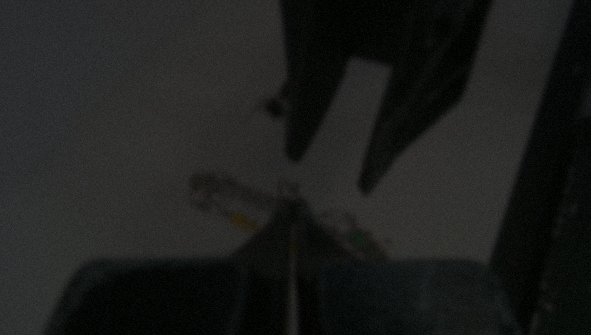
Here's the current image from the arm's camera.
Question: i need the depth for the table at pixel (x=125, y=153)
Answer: That's 495 mm.

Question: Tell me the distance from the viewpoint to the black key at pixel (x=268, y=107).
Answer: Approximately 458 mm.

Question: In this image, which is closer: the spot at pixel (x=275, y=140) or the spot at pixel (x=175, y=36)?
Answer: It's the spot at pixel (x=275, y=140).

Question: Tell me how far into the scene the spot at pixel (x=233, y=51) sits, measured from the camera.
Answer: 571 mm or so.

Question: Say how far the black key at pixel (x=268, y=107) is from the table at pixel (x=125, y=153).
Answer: Best guess: 254 mm.

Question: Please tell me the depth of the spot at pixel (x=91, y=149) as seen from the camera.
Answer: 524 mm or so.

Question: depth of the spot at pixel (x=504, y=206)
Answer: It's roughly 301 mm from the lens.

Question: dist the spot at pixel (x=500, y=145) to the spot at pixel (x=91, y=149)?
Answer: approx 620 mm

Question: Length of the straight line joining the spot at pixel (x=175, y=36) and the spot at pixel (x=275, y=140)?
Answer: About 421 mm, straight-line.

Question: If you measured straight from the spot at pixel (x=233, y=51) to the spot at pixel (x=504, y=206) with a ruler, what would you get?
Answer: It's about 501 mm.

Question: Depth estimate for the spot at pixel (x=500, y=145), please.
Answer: Depth: 336 mm.

